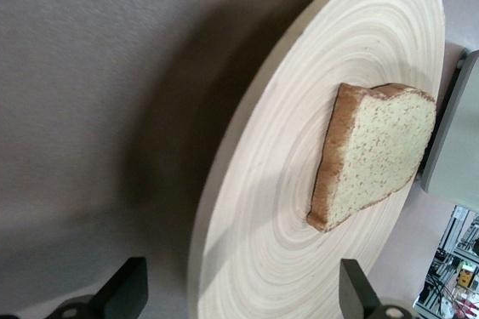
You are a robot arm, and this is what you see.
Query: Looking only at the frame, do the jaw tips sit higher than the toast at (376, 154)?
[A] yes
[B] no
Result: [B] no
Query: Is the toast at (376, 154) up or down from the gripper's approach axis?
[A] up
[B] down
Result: [A] up
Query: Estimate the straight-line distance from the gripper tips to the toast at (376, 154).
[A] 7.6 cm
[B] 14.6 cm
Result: [B] 14.6 cm
